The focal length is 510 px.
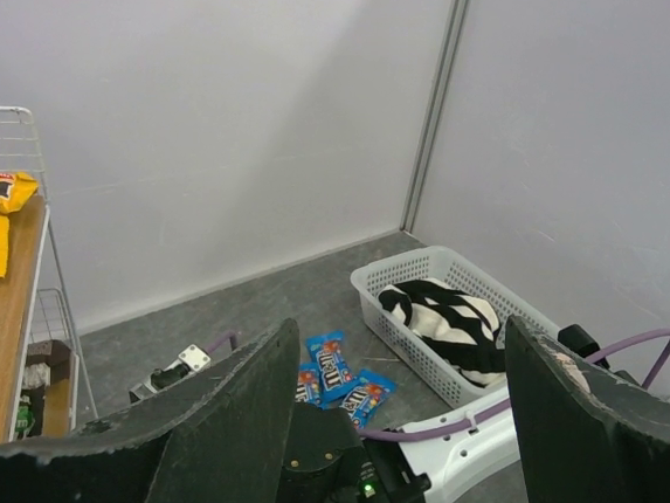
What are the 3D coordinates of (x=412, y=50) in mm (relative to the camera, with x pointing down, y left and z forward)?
(-418, -163, 1050)

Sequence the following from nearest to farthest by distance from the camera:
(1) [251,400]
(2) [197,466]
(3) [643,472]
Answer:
(3) [643,472] → (2) [197,466] → (1) [251,400]

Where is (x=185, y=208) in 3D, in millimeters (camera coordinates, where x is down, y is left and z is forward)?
(-73, 252, 914)

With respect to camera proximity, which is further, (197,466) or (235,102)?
(235,102)

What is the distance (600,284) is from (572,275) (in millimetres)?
61

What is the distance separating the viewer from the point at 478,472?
0.389 metres

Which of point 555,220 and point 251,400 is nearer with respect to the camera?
point 251,400

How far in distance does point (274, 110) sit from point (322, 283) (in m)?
0.354

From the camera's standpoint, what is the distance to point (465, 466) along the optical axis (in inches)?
14.85

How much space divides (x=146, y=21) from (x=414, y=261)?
0.587 meters

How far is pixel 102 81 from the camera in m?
0.740

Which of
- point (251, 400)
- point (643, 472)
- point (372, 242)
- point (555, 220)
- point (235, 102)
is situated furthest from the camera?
point (372, 242)

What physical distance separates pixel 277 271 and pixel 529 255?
1.782ft

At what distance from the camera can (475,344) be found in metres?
0.806

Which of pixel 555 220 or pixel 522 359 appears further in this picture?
pixel 555 220

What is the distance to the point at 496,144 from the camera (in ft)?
3.491

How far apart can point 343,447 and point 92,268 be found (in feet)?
2.216

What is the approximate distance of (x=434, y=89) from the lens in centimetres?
114.0

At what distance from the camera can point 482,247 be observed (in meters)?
1.165

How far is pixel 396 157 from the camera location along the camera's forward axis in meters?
1.187

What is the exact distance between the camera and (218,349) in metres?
0.872

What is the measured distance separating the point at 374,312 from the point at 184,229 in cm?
36.4

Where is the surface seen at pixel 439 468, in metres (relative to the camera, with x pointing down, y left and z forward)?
(0.165, -0.079, 0.373)
